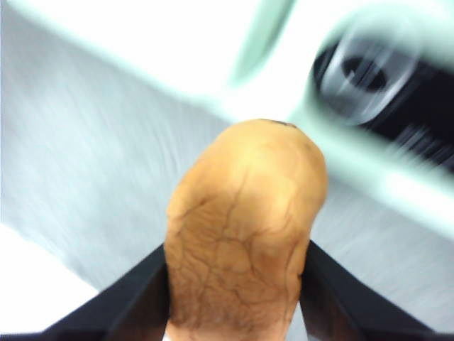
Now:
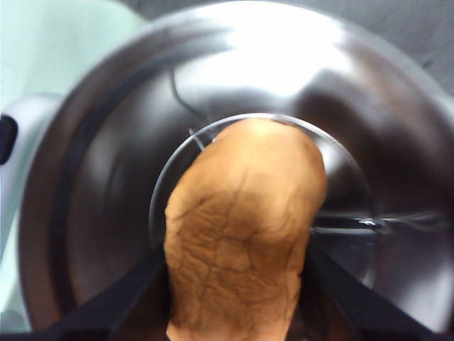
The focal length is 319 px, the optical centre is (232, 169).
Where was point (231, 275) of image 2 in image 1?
moved
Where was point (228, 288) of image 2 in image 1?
moved
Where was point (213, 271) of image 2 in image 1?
moved
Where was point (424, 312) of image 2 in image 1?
out of view
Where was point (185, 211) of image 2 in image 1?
moved
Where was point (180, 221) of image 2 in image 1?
moved
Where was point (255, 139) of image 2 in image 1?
moved
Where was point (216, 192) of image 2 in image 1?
moved
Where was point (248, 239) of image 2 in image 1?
moved
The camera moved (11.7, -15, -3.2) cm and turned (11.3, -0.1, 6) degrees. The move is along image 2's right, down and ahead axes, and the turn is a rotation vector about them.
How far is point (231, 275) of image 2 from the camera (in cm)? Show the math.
In image 1: it moved, so can't triangulate
Depth: about 9.0 cm
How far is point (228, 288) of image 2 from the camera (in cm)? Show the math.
In image 1: it moved, so can't triangulate
Depth: about 9.1 cm
